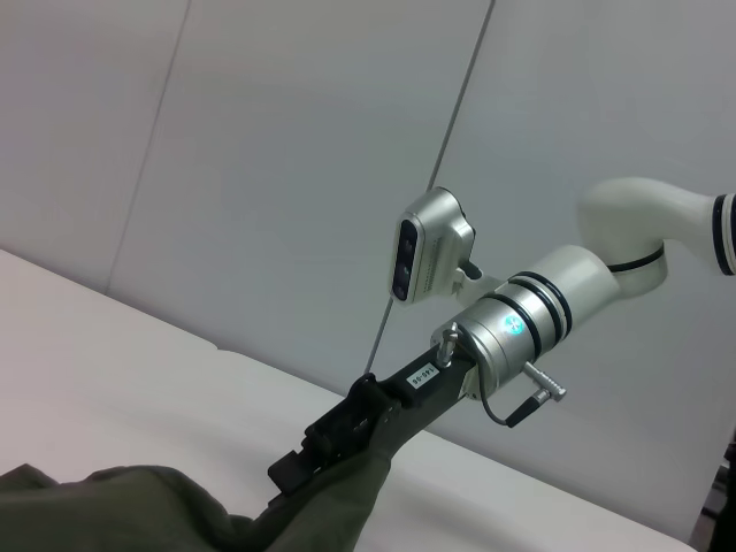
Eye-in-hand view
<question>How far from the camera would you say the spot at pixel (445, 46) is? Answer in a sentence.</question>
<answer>From the lens, the spot at pixel (445, 46) is about 82.4 centimeters away.</answer>
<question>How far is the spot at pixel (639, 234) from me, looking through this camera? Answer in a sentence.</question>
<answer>In this image, the depth of the spot at pixel (639, 234) is roughly 52.1 centimeters.</answer>
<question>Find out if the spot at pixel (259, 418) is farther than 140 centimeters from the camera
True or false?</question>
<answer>false</answer>
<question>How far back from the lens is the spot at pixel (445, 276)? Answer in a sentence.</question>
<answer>The spot at pixel (445, 276) appears at a camera distance of 57.9 centimeters.</answer>
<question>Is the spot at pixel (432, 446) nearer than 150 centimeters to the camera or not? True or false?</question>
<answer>true</answer>
